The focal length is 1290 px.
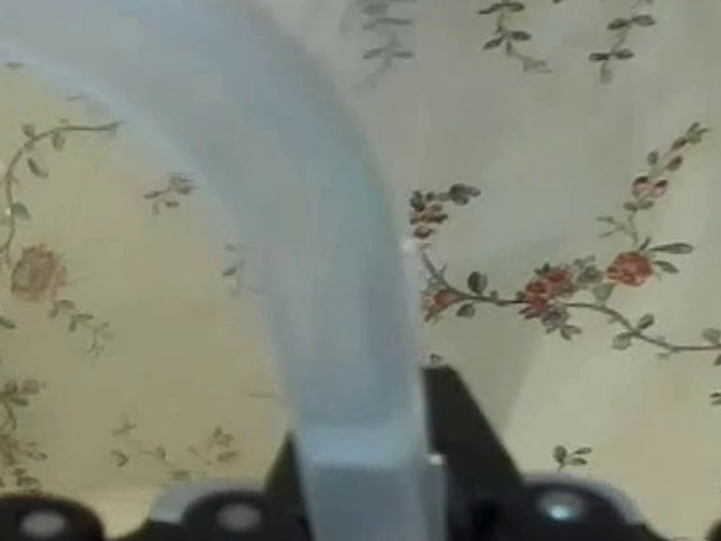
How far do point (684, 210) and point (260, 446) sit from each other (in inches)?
7.20

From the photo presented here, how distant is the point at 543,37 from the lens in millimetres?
410

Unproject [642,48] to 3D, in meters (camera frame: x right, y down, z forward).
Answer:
(0.083, -0.067, 0.411)

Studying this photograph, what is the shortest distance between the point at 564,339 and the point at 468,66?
11.2 cm

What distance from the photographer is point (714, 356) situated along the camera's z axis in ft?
1.55

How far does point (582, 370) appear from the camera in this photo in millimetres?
480

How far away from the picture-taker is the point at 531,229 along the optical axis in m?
0.45

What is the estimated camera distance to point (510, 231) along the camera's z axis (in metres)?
0.45

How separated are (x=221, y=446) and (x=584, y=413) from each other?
0.14m

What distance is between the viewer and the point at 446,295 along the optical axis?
18.38 inches

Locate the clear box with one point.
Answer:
(140, 30)

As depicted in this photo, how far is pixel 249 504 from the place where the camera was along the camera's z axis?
0.424 ft

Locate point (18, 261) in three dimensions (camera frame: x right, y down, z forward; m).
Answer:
(-0.128, -0.003, 0.472)

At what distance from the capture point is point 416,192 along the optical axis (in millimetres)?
445

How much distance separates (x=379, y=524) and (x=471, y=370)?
35.3cm
